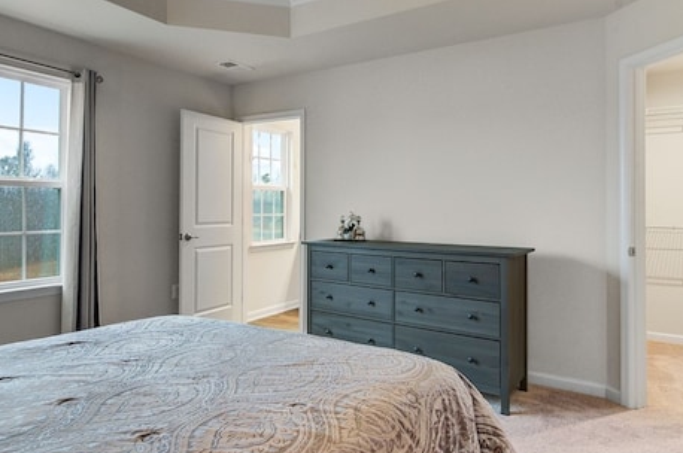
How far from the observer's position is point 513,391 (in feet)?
10.6

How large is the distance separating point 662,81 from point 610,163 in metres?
2.01

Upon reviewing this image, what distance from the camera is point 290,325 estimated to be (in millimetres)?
5201

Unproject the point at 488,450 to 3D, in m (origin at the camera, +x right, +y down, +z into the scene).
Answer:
(0.47, 0.72, 1.62)

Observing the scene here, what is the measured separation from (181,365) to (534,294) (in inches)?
101

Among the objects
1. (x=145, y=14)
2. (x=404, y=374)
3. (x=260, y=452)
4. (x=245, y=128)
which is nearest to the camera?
(x=260, y=452)

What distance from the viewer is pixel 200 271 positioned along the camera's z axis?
437cm

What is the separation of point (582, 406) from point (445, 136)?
2.00 meters

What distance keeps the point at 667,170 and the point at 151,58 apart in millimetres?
4570

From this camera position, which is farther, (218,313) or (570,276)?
(218,313)

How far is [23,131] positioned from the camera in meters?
3.30

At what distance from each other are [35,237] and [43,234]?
0.20 ft

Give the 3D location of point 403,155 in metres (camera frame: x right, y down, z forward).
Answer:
(0.49, -0.57, 3.89)

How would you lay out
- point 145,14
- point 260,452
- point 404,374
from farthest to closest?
point 145,14 > point 404,374 > point 260,452

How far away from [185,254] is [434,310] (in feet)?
7.31

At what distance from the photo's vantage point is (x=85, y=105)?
11.4 feet

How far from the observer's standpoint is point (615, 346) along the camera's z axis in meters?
3.10

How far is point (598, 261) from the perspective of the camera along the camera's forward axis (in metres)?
3.15

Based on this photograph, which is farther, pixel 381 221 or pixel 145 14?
pixel 381 221

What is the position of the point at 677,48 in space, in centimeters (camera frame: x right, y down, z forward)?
(179, -95, 254)

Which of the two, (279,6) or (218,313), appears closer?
(279,6)

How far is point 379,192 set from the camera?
403 centimetres

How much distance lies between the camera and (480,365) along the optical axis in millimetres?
3000
